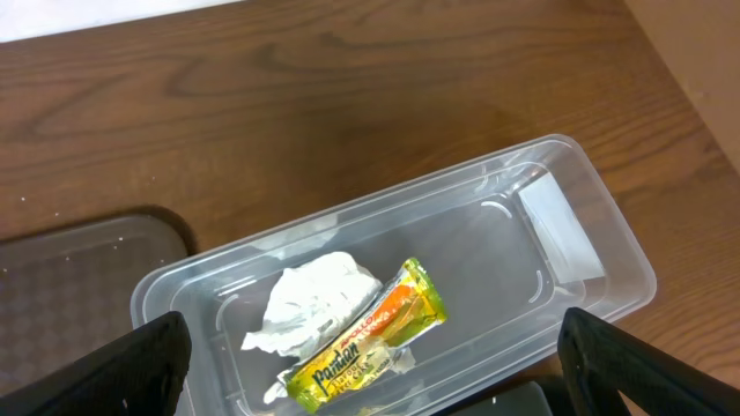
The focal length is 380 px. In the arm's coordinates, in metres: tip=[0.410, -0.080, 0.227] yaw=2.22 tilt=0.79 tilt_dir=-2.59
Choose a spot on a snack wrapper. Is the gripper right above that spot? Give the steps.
Snack wrapper: at (405, 312)
Spot straight below the gripper: (341, 344)
Gap right in the image: about 0.048 m
Gap up in the image: about 0.023 m
Image right, in the arm's axes = (cos(yaw), sin(yaw)) = (cos(2.22), sin(2.22)) = (-0.605, 0.797)
Image up, in the arm's axes = (-sin(yaw), cos(yaw)) = (-0.797, -0.605)
Move = gap right * image right + gap up * image up = 0.048 * (-0.605, 0.797) + 0.023 * (-0.797, -0.605) = (-0.047, 0.024) m
New position = tip + move = (0.410, -0.080) + (-0.047, 0.024) = (0.363, -0.056) m
Length of the move = sqrt((-0.047)^2 + 0.024^2) = 0.053 m
Lined up (within 0.02 m)? 0.053 >= 0.02, so no
